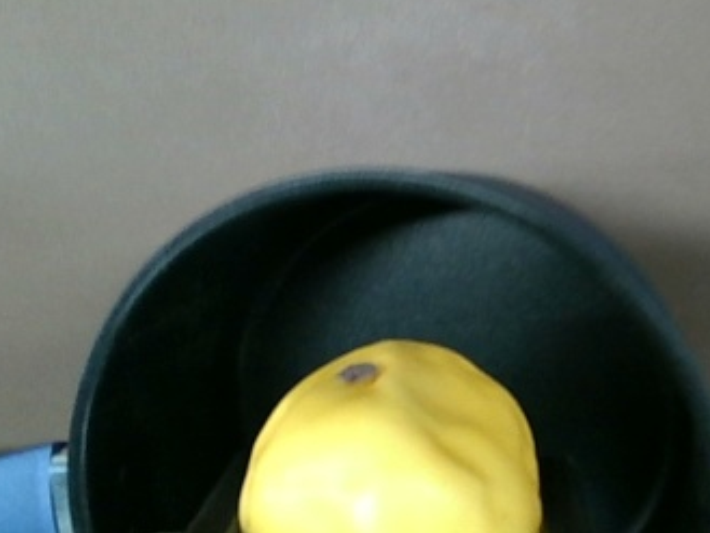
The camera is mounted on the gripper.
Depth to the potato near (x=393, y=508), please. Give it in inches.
4.8 in

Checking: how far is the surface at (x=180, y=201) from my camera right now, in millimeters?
316 mm

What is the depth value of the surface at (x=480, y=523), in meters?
0.122 m

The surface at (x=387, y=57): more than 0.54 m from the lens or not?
No

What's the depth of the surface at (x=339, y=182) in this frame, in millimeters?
227 mm

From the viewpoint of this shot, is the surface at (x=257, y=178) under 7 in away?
No

